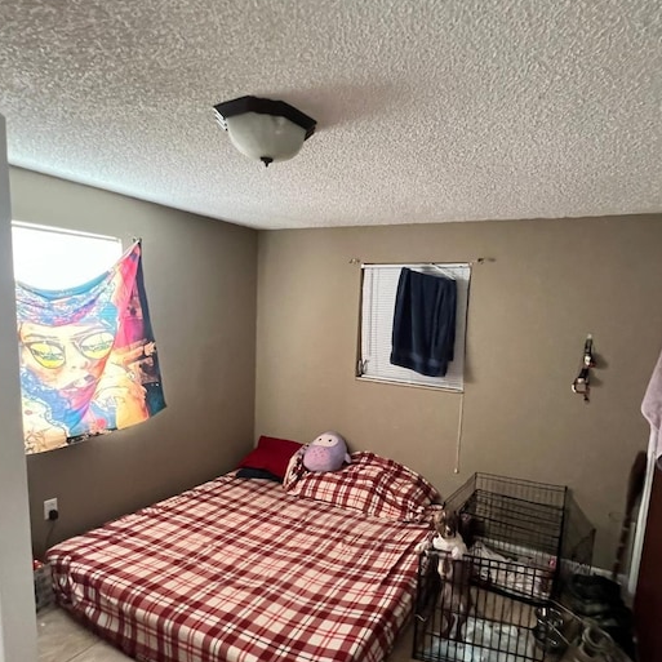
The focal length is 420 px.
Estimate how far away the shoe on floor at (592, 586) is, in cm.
239.1
